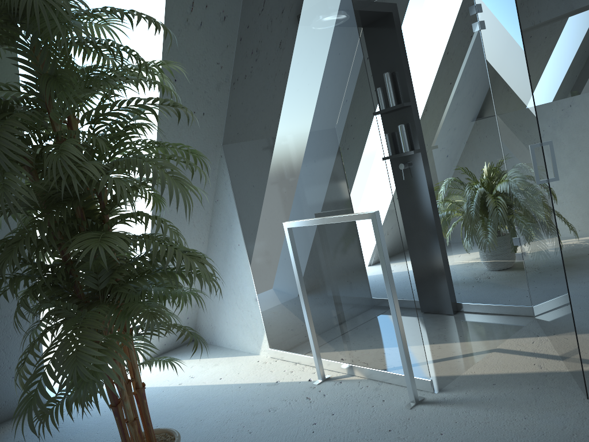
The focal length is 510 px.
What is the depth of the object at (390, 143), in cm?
329.7
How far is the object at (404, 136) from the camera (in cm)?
320.2
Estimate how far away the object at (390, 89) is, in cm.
319.4
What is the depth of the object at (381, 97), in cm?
325.8
